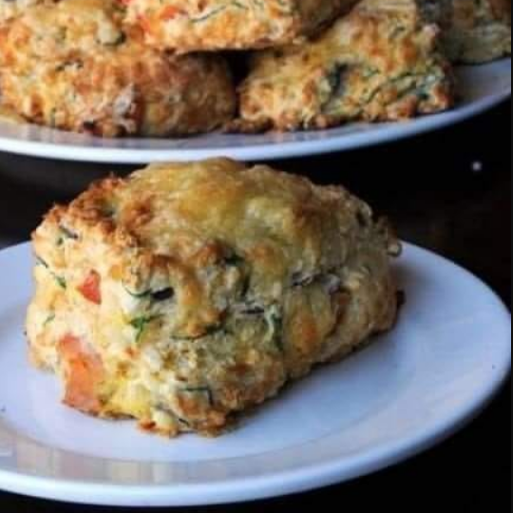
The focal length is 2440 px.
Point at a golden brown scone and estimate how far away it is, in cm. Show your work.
Pixel: (203, 290)
Edges: (27, 324), (397, 253)
Size in pixels = √((397 - 27)² + (324 - 253)²) = 377 px
True size ≈ 9.5 cm
Depth = focal length · true size / size in pixels = 2440 · 9.5 / 377 = 61.5 cm
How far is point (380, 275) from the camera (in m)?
0.649
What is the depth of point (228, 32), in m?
0.847
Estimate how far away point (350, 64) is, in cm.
86.7
